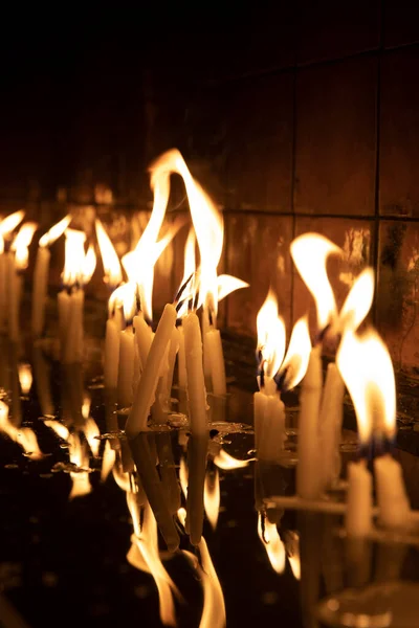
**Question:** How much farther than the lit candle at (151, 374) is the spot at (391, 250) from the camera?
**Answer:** Estimated 22.5 cm.

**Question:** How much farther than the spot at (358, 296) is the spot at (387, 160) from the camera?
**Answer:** Estimated 28.4 cm.

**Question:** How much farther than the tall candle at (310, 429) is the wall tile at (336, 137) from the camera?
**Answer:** Estimated 41.9 cm.

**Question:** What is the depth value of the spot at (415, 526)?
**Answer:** 90.9 cm or so.

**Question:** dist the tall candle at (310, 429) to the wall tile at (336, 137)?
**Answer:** Just about 48.8 cm.

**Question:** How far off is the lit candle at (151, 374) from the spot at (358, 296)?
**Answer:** About 17.2 cm, straight-line.

